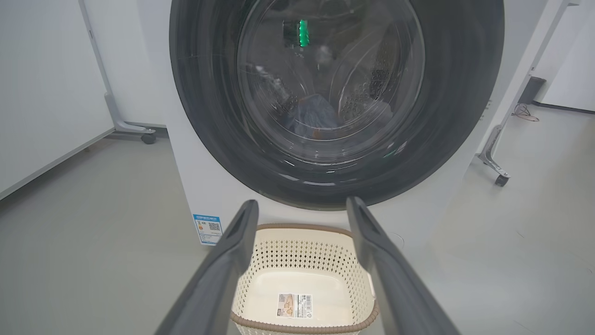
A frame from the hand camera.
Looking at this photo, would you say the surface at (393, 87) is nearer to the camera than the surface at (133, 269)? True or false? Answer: true
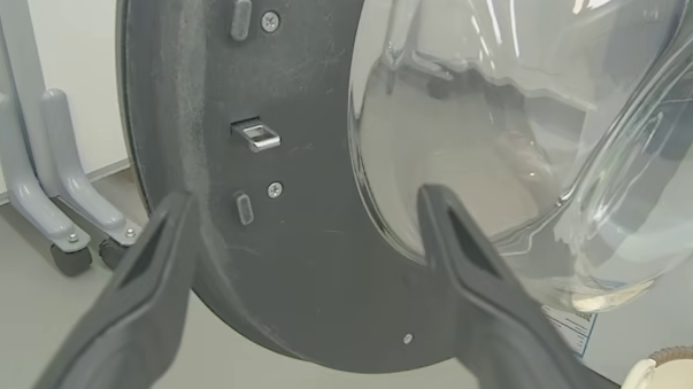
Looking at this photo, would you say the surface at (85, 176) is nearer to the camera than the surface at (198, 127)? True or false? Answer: false
